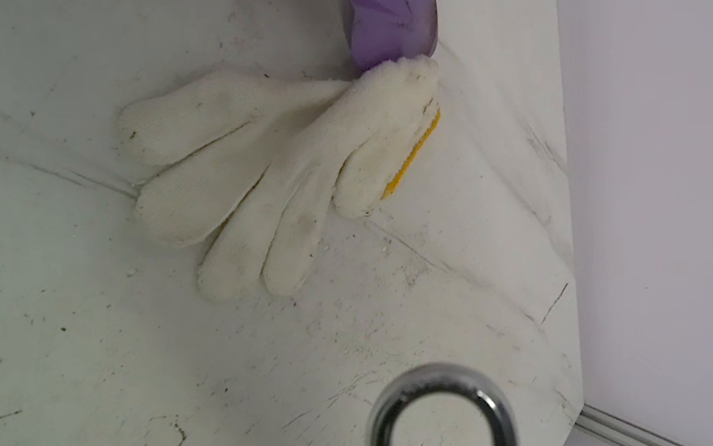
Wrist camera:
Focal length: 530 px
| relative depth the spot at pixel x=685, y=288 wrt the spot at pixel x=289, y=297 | 24 centimetres. |
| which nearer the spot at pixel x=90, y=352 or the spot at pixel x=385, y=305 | The spot at pixel x=90, y=352. |
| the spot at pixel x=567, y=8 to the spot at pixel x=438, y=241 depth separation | 7 centimetres. |
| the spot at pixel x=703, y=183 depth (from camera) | 48 centimetres. |
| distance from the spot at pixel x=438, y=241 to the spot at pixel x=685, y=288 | 36 centimetres. |
